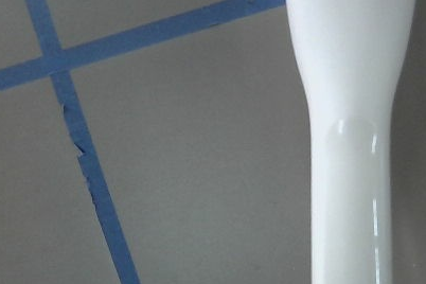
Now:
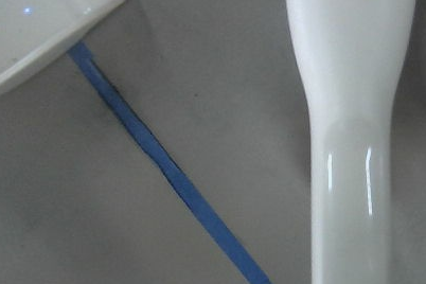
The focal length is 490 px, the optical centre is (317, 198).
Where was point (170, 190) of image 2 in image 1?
out of view
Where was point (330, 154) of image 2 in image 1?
moved
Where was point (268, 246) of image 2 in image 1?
out of view
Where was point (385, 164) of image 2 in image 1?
moved
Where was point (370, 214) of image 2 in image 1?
moved
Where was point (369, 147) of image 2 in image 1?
moved
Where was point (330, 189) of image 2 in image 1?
moved
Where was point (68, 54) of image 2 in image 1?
out of view
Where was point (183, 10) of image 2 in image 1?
out of view
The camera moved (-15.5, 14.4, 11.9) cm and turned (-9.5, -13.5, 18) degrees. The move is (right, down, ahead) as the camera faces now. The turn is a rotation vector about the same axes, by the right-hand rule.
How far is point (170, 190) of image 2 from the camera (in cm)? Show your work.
In image 1: out of view, so can't triangulate
Estimated depth ≈ 23.7 cm
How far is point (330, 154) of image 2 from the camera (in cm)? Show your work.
In image 1: it moved, so can't triangulate
Estimated depth ≈ 14.5 cm
